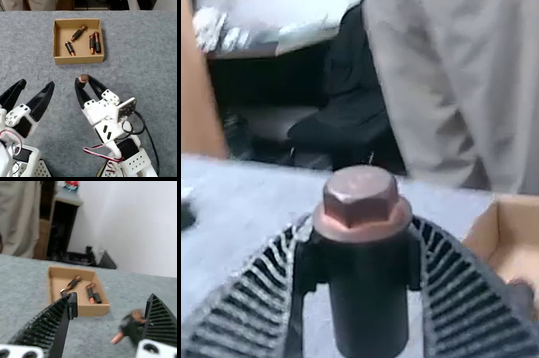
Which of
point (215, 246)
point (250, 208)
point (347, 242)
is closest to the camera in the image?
point (347, 242)

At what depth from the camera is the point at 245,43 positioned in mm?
1909

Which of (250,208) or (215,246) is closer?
(215,246)

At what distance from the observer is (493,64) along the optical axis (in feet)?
2.215

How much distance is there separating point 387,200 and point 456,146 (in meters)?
0.696

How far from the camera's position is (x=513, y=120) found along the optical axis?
28.14 inches

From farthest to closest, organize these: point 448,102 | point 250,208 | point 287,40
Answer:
point 287,40 > point 448,102 > point 250,208

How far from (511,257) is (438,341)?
34.6 centimetres

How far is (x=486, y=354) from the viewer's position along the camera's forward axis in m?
0.087

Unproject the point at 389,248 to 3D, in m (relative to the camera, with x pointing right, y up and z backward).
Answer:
(0.007, -0.016, -0.117)

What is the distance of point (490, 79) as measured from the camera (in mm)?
685

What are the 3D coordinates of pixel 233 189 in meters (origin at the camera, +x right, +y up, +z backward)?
(-0.156, -0.013, -0.655)

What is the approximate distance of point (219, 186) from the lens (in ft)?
2.207

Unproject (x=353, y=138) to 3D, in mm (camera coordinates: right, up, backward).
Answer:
(-21, 135, -1727)

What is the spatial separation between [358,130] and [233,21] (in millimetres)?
932

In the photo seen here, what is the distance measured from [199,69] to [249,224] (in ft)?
4.379

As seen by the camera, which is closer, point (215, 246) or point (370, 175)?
point (370, 175)

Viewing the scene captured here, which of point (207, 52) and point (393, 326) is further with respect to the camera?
point (207, 52)

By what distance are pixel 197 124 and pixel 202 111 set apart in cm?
4.7

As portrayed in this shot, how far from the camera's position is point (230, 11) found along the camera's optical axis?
7.430 feet

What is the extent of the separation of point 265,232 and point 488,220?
232 mm

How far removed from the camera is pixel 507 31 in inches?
25.94

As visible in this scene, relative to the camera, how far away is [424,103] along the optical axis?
0.781 m
